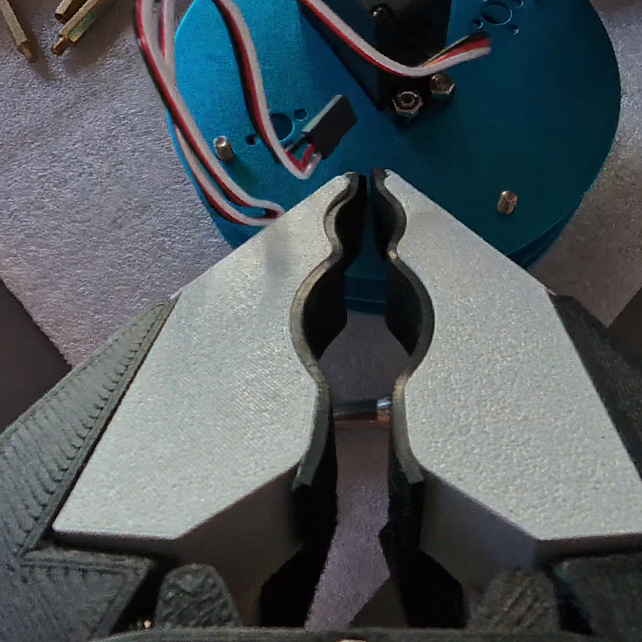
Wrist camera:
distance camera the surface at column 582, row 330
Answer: 8.8 cm
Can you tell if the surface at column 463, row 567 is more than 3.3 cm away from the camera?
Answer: Yes
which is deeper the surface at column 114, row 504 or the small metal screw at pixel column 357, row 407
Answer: The small metal screw at pixel column 357, row 407
